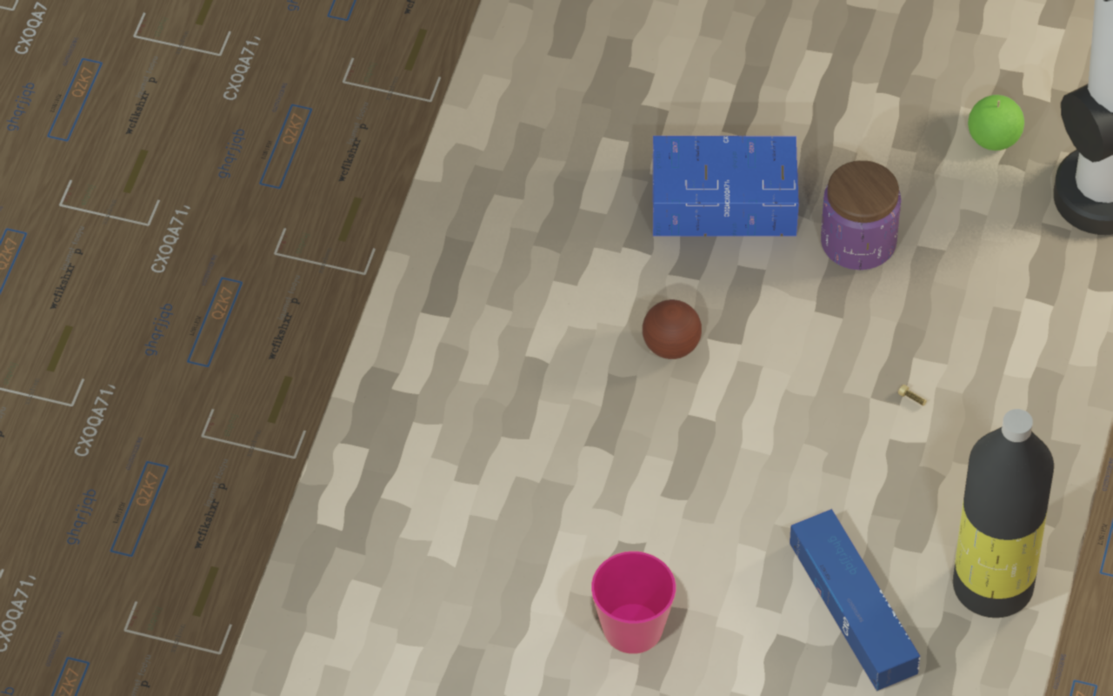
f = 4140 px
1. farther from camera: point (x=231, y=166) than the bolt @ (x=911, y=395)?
yep
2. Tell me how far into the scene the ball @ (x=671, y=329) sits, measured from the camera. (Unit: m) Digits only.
4.57
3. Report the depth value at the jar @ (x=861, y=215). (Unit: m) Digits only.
4.61
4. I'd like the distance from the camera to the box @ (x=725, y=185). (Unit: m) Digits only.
4.69
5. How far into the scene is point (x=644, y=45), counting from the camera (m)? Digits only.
4.89
